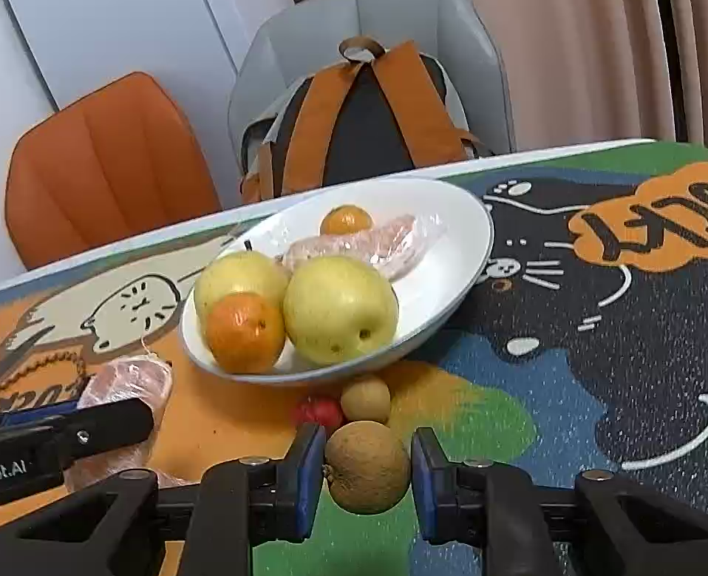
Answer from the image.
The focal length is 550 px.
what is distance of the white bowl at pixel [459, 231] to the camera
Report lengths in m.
0.341 metres.
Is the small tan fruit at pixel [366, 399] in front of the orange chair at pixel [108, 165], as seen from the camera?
Yep.
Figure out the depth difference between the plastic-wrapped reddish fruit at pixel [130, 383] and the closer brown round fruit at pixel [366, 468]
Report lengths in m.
0.087 metres.
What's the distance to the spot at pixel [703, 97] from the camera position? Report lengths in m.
1.292 metres.
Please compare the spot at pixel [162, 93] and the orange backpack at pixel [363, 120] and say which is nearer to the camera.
The orange backpack at pixel [363, 120].
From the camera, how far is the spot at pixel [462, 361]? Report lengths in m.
0.289 metres.
